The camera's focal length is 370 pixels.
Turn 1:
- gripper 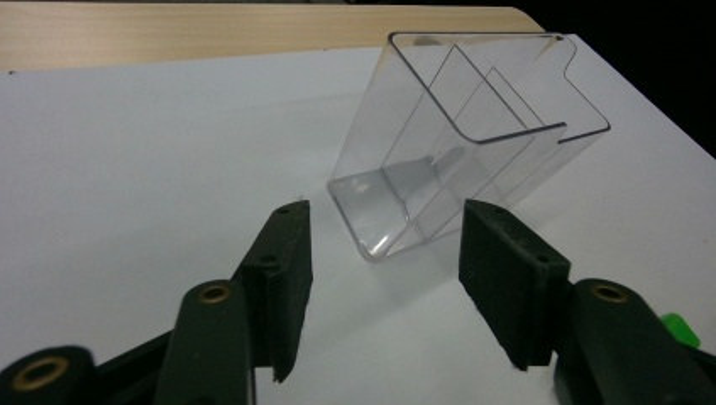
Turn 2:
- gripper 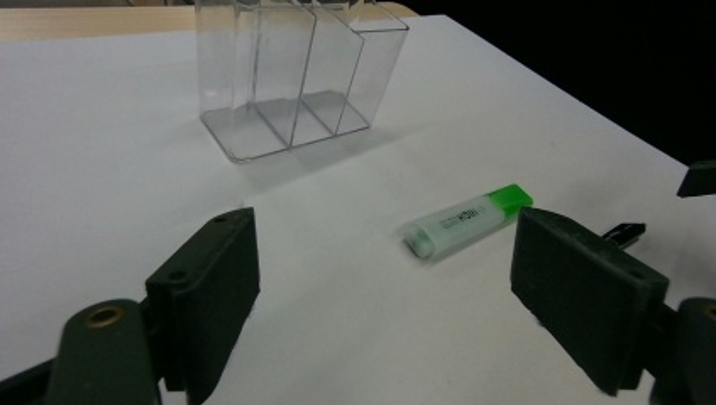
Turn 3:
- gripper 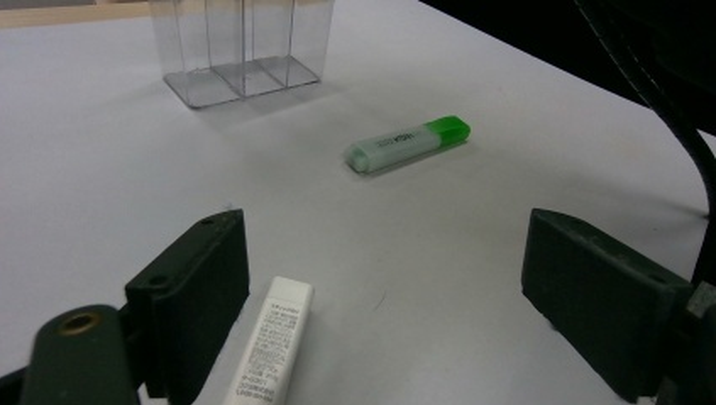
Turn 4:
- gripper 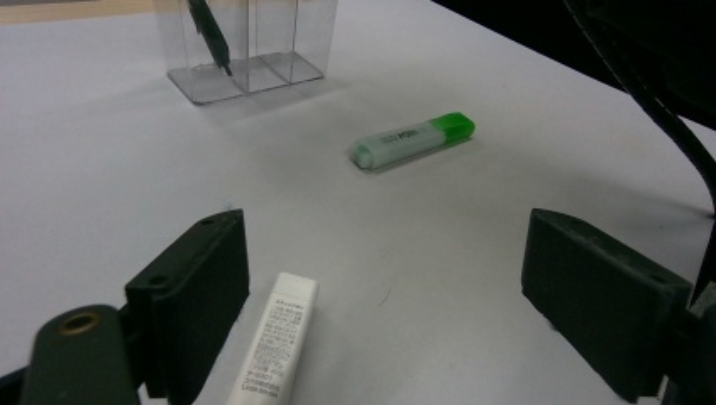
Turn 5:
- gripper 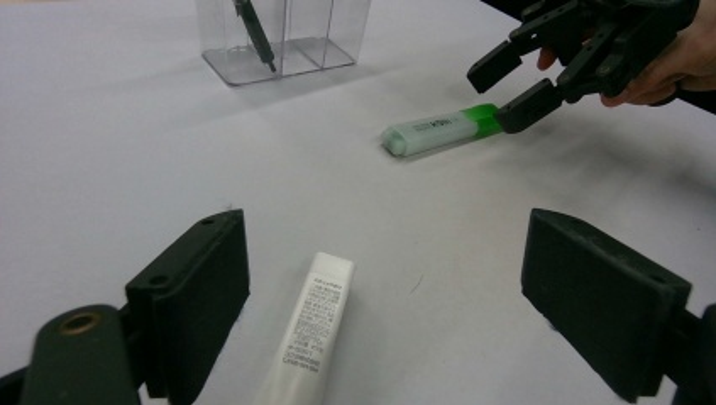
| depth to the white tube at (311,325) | 141 mm |
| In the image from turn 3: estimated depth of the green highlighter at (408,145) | 277 mm |
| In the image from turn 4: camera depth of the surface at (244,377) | 131 mm |
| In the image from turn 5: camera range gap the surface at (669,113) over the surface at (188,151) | 199 mm |
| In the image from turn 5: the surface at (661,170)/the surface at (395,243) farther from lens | The surface at (661,170) |
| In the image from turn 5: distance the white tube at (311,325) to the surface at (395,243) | 79 mm |
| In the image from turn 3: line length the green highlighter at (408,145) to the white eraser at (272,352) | 184 mm |
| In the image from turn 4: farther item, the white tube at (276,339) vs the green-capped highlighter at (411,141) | The green-capped highlighter |
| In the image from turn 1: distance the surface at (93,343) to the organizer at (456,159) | 160 mm |
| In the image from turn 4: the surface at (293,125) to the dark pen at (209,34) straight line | 83 mm |
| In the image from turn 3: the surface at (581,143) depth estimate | 365 mm |
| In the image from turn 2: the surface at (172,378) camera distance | 67 mm |
